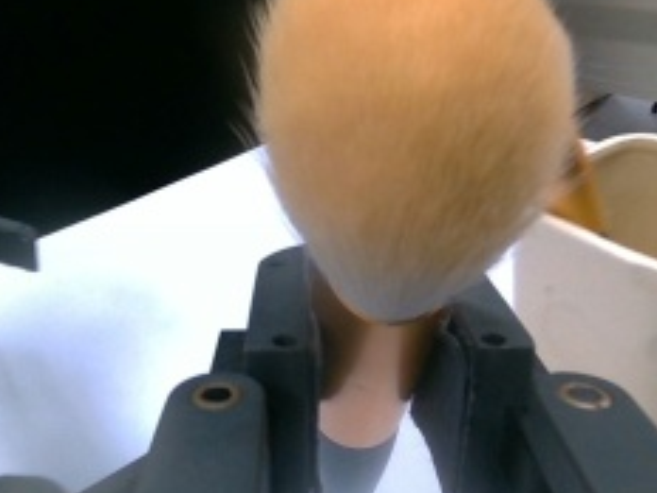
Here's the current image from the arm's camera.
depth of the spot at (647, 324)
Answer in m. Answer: 0.205 m.
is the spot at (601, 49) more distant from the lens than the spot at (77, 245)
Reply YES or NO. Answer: YES.
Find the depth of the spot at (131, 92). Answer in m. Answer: About 0.841 m.
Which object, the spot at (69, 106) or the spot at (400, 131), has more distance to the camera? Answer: The spot at (69, 106) sits farther back.
